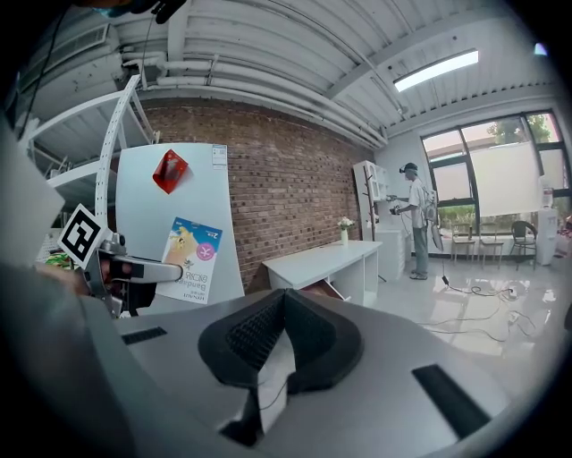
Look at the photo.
### What depth does the camera see the spot at (168, 157) at? Give it in metres.
Roughly 0.44 meters.

### The spot at (307, 352) from the spot at (365, 202), distance? Give it in metres.
Roughly 2.31 meters.

### I'd like the distance from the camera to the spot at (218, 211). Give it in metres.
Roughly 0.55 meters.

### Not the pixel distance, the real one: how far is the spot at (262, 233) from the spot at (168, 157)? Give it in metres.
Roughly 0.96 meters.

### What's nearer the camera in this picture, the spot at (307, 352) or the spot at (387, 135)?
The spot at (307, 352).

### What distance is the spot at (262, 233) from the camera at? Give it in metres.
Roughly 1.28 meters.

### The spot at (365, 202) and the spot at (256, 145): which one is nearer to the camera?
The spot at (256, 145).

